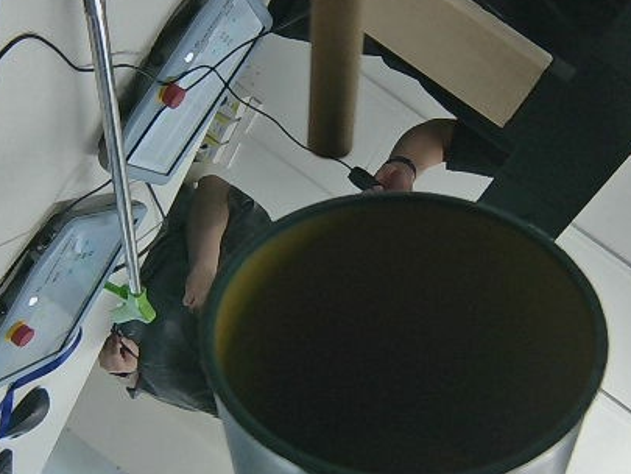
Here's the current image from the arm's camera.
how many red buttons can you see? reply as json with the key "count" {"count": 2}
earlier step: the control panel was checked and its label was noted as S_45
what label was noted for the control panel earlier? S_45
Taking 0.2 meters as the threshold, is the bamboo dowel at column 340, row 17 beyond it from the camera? No
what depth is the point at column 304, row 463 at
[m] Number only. 0.116
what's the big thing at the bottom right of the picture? it's a large round container with a dark rim and a dark inside.
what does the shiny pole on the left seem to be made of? shiny metal
